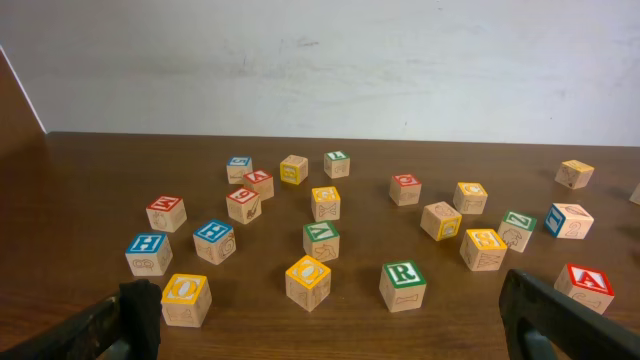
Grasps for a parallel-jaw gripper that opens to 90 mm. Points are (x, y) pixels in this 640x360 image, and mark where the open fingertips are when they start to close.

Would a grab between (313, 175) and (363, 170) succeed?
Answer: Yes

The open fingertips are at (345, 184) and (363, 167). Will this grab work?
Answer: No

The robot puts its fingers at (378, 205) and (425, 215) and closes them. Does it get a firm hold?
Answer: No

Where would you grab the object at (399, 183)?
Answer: [[382, 191], [426, 199]]

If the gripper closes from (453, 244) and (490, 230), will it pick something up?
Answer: No

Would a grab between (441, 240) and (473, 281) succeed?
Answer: No

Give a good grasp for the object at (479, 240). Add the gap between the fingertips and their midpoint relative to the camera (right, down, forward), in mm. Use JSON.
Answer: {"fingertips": [[454, 269], [517, 255]], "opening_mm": 78, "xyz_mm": [173, 85, 335]}

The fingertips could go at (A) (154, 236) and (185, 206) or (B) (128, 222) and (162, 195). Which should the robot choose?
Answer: A

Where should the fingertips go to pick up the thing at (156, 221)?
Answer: [[150, 237], [186, 205]]

